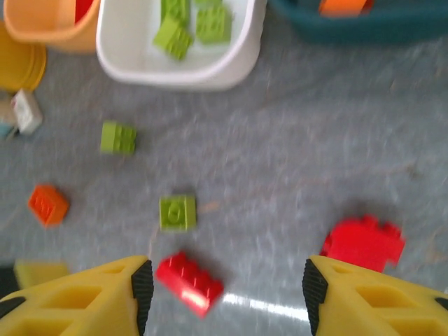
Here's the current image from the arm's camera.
Seen from the camera, the orange lego at (x=47, y=203) lies at a depth of 35.4cm.
Seen from the camera, the white container at (x=128, y=24) lies at a depth of 28.9cm.
Seen from the camera, the green brick at (x=178, y=208) lies at a depth of 27.6cm.
The physical width of the orange lego at (x=47, y=203) comes out to 5.4cm.
Edge to edge, the green brick at (x=178, y=208) spans 3.7cm.
